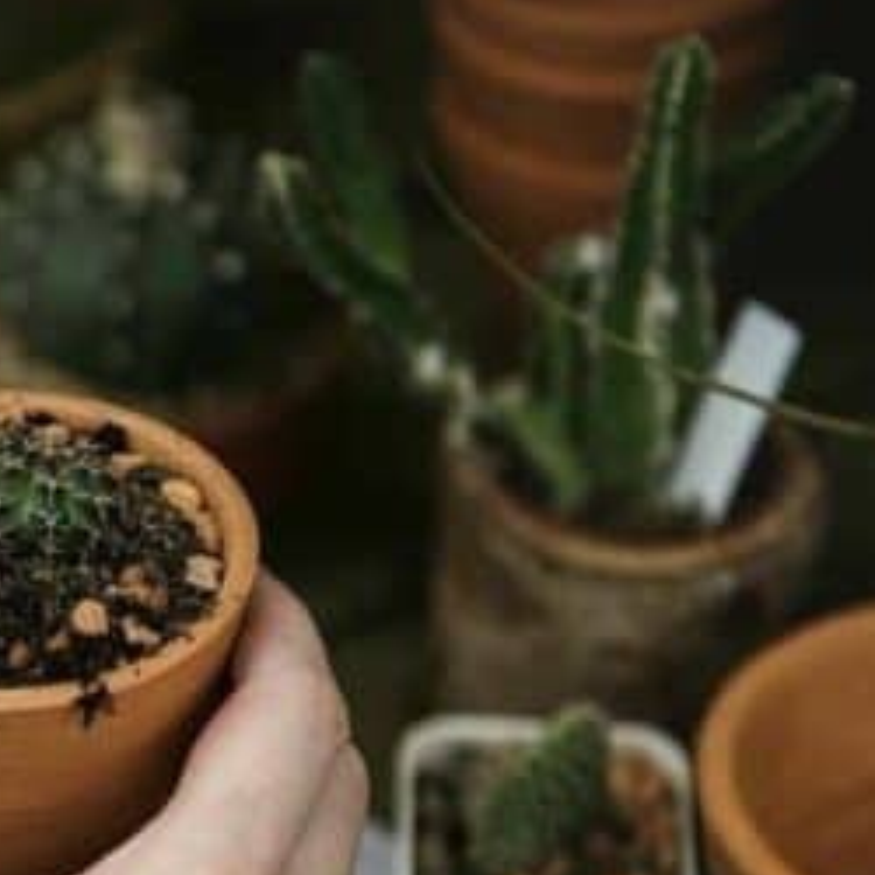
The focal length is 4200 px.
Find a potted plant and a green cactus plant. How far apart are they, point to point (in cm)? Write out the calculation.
Potted plant: pixel (582, 411), depth ≈ 88.5 cm
Green cactus plant: pixel (582, 285), depth ≈ 88.8 cm
Offset in the image plane ≈ 2.7 cm
Depth offset = 88.8 - 88.5 = 0.3 cm
Straight-line distance = sqrt(offset in the image plane^2 + depth offset^2) = sqrt(2.7^2 + 0.3^2) = 2.7 cm
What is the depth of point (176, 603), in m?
0.71
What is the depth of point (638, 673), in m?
0.90
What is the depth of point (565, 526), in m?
0.89
